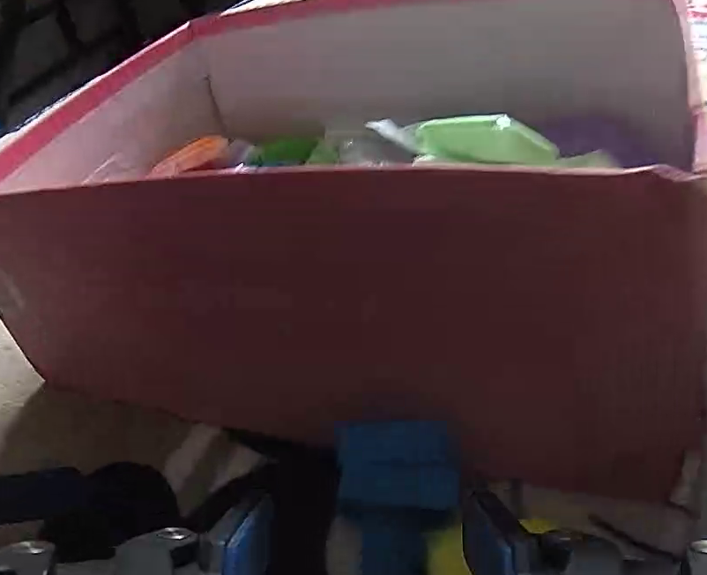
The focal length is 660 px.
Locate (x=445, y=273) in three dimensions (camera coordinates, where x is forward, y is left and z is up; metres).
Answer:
(0.138, -0.019, 0.003)

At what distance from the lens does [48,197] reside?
18.9cm

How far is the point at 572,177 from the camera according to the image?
0.110 metres

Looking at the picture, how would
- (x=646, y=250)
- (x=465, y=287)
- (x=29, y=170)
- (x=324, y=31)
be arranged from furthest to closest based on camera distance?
(x=324, y=31)
(x=29, y=170)
(x=465, y=287)
(x=646, y=250)

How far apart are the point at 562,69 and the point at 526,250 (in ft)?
0.597

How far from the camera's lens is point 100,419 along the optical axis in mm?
249

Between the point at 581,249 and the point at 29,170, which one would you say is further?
the point at 29,170

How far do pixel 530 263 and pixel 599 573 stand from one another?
0.216ft

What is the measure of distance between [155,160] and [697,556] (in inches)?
12.42

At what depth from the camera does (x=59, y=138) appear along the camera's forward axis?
10.95 inches

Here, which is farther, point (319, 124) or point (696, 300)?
point (319, 124)

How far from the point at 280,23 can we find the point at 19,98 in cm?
134.4

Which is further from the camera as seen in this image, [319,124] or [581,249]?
[319,124]

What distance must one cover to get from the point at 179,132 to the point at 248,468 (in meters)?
0.211

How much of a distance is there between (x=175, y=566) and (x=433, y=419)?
95mm

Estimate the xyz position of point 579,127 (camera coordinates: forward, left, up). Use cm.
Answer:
(28.2, -10.3, 7.5)

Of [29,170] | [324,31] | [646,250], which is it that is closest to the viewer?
[646,250]

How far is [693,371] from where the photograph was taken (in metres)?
0.123

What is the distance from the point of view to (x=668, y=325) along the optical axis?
0.120 metres

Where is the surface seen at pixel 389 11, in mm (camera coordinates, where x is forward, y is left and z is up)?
(293, -16, 132)

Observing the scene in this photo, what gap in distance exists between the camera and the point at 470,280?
0.135m

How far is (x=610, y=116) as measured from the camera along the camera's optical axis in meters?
0.272

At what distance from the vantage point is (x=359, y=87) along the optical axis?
0.325 metres
